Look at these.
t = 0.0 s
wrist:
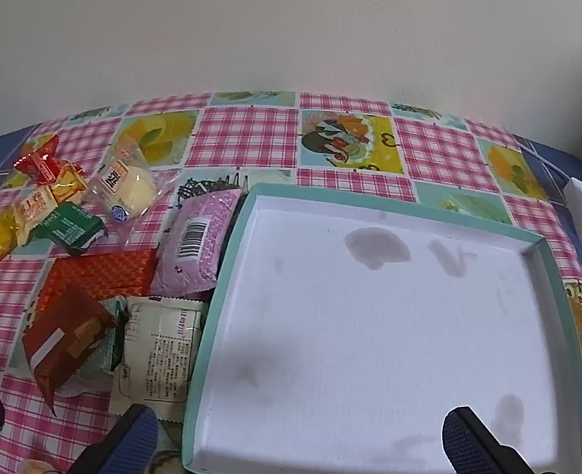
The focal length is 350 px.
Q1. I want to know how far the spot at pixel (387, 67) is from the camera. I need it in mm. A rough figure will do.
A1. 434 millimetres.

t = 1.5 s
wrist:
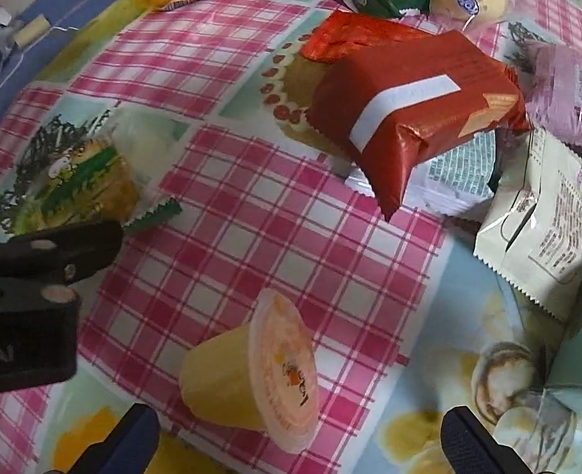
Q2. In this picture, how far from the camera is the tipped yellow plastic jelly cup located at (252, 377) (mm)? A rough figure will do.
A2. It's 75 millimetres away.

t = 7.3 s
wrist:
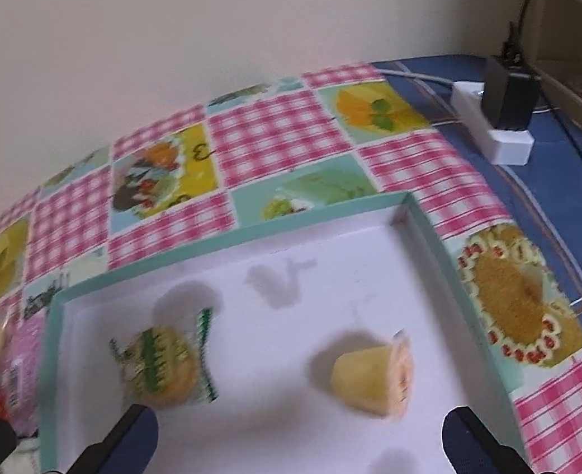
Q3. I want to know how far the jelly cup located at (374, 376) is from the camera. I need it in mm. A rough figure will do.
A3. That's 152 millimetres.

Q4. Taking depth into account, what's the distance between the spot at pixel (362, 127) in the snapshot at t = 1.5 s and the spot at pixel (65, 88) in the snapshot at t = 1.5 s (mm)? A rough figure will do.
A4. My estimate is 212 millimetres.

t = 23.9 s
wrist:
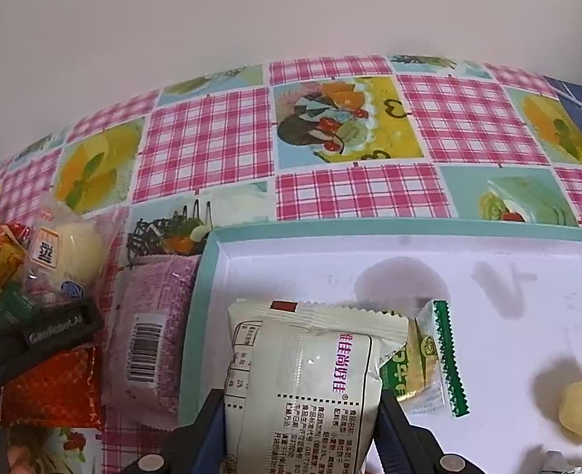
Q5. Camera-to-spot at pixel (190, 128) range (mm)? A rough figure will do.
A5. I'd estimate 306 millimetres.

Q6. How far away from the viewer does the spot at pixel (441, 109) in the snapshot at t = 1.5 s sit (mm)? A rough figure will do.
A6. The depth is 95 millimetres.

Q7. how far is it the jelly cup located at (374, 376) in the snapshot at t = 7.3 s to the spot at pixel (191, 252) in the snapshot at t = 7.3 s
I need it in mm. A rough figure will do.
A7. approx 151 millimetres

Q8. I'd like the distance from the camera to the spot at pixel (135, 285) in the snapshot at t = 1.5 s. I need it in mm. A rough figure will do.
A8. The depth is 132 millimetres.

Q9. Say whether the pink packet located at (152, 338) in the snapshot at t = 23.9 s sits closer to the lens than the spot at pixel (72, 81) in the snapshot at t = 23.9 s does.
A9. Yes.

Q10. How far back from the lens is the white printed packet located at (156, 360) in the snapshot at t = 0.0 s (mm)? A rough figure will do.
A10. Its depth is about 197 millimetres.

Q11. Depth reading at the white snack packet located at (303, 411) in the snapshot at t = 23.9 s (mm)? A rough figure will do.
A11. The camera is 97 millimetres from the white snack packet located at (303, 411) in the snapshot at t = 23.9 s.

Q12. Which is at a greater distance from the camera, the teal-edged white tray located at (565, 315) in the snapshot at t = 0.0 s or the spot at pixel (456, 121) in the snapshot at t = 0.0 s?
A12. The spot at pixel (456, 121) in the snapshot at t = 0.0 s sits farther back.

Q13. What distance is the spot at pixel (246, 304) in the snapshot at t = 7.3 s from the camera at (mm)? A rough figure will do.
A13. The depth is 228 millimetres.

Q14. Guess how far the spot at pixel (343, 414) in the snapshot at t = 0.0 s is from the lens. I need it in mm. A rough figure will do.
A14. 197 millimetres.

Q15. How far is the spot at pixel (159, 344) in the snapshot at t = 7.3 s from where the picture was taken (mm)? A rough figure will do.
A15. The spot at pixel (159, 344) in the snapshot at t = 7.3 s sits about 196 millimetres away.

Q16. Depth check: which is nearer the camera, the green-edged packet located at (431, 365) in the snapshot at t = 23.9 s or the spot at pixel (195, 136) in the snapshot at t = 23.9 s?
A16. The green-edged packet located at (431, 365) in the snapshot at t = 23.9 s.

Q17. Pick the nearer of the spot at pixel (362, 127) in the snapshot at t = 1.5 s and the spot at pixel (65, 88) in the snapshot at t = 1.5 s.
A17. The spot at pixel (362, 127) in the snapshot at t = 1.5 s is closest.

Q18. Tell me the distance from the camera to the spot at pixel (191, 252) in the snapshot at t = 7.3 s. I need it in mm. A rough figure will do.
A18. Roughly 237 millimetres from the viewpoint.

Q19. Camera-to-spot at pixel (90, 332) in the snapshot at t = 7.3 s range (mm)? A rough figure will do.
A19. Roughly 234 millimetres from the viewpoint.

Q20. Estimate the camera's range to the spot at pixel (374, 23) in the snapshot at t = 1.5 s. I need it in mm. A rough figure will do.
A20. Close to 177 millimetres.

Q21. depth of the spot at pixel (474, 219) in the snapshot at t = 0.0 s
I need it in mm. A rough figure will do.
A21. I'd say 286 millimetres.

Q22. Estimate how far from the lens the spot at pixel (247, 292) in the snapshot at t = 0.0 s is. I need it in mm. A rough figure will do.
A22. The depth is 256 millimetres.

